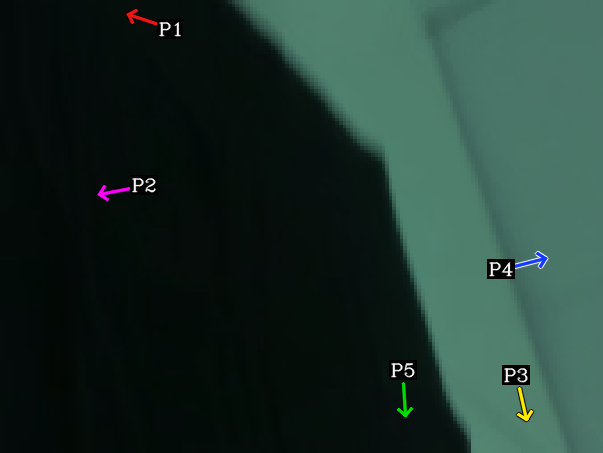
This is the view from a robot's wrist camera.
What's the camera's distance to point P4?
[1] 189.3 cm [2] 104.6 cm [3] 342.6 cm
[2]
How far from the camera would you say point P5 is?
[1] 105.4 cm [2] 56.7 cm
[2]
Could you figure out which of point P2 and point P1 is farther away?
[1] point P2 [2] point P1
[2]
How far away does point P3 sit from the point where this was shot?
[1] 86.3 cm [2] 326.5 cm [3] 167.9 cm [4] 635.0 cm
[1]
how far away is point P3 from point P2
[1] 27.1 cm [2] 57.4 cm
[2]
